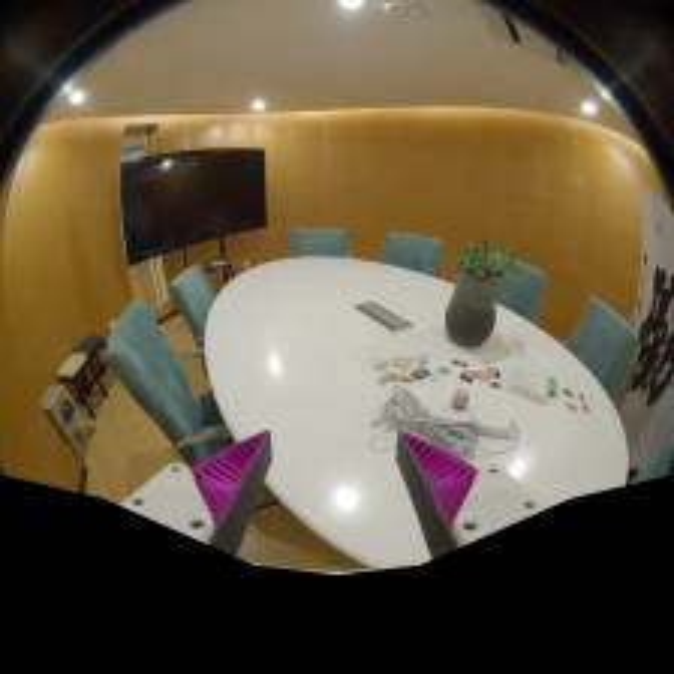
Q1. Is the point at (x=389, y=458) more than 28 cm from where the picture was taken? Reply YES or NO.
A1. YES.

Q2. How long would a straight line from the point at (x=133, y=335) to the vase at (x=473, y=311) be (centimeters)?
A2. Approx. 116.9 cm.

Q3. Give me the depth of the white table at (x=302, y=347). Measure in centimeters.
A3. Approx. 93.2 cm.

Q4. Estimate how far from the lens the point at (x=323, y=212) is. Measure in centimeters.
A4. Approx. 342.2 cm.

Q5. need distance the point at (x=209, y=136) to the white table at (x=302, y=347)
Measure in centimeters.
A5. Approx. 325.4 cm.

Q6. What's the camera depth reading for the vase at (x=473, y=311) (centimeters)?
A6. Approx. 83.0 cm.

